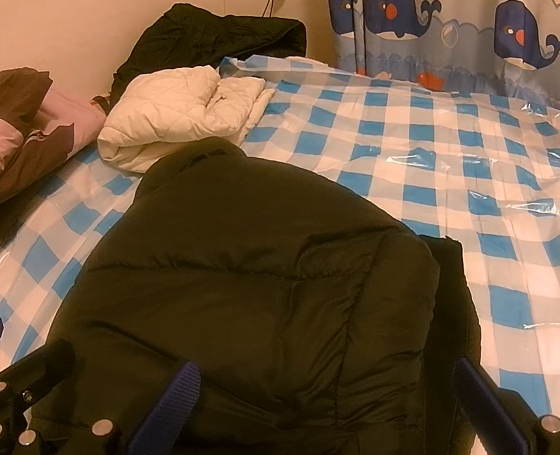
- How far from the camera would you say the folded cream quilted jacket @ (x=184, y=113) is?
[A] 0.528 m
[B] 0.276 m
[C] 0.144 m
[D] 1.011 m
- A
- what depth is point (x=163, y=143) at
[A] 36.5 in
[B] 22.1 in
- B
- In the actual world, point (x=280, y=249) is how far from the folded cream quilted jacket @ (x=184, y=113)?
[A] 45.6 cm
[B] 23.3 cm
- A
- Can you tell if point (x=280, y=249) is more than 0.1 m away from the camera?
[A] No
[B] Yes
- B
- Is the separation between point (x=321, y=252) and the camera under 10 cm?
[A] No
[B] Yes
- A
